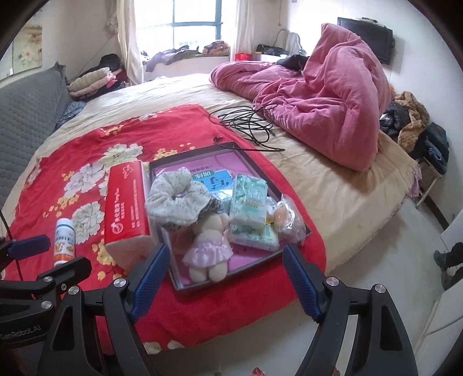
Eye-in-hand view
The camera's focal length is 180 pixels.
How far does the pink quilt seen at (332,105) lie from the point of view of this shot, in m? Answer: Roughly 0.397 meters
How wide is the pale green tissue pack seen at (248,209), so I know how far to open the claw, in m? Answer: Roughly 0.052 meters
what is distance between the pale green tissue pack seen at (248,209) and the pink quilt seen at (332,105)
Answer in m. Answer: Roughly 0.415 meters
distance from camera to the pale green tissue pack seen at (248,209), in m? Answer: Roughly 0.252 meters
